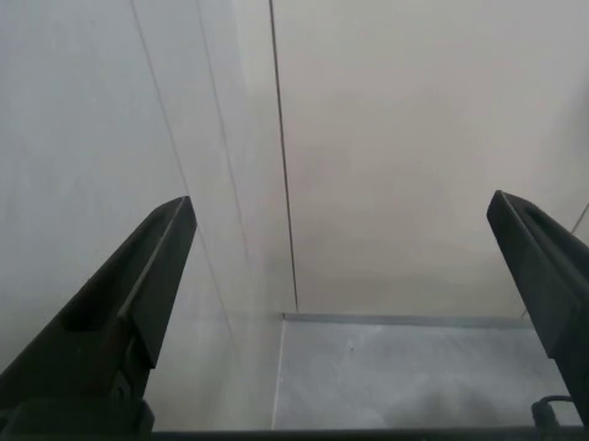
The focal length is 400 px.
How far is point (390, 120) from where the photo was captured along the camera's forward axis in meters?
0.419

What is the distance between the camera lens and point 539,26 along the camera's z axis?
1.148 feet

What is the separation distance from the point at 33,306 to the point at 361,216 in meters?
0.411

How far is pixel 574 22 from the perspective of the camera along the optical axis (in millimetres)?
347

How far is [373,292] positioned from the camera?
0.631 m

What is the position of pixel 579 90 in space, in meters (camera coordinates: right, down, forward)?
(0.289, -0.133, 0.393)

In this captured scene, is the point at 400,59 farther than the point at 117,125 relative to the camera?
Yes

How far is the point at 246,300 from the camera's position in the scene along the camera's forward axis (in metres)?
0.455

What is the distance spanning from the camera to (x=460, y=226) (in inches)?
20.83

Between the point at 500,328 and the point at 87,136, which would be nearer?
the point at 87,136

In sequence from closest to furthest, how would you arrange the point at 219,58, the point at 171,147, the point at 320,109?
the point at 171,147, the point at 219,58, the point at 320,109

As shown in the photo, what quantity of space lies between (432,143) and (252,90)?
20.3 centimetres

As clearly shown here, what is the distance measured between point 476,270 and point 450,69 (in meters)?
0.331

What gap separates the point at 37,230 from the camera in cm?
14.7

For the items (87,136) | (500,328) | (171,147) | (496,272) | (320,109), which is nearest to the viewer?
(87,136)

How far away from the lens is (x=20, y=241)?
0.140 metres

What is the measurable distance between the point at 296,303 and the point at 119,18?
525 mm

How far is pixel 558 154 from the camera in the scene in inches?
17.64

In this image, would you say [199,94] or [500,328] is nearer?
[199,94]

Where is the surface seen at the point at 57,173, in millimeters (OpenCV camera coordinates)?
(-89, -18, 155)

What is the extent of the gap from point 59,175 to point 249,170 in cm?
27.1

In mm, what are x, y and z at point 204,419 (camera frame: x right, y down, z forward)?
(-77, 169, 342)

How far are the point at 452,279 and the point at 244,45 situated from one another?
45.2 centimetres
